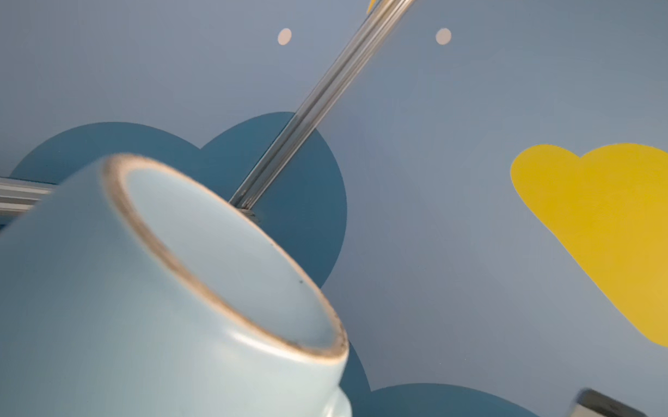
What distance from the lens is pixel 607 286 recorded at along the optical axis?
22.64 inches

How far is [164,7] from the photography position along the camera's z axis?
17.76 inches

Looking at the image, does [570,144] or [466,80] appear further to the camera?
[466,80]

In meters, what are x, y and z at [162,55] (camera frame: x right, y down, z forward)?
(-0.217, -0.175, 0.487)

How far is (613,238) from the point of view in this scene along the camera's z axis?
58.0 cm

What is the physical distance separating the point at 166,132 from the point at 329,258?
0.366 m

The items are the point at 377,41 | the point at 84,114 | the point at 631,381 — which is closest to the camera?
the point at 84,114

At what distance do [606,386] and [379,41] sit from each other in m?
0.673

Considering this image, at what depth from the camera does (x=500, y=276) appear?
0.631 meters

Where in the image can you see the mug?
(63, 359)

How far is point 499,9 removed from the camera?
26.43 inches

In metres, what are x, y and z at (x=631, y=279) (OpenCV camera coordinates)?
(0.455, 0.106, 0.565)

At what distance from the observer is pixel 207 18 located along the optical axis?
498 millimetres

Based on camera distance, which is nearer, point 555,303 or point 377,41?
point 555,303

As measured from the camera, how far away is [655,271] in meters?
0.556

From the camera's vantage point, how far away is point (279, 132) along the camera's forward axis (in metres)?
0.761

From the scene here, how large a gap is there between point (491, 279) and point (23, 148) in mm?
699

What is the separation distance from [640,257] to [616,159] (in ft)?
0.474
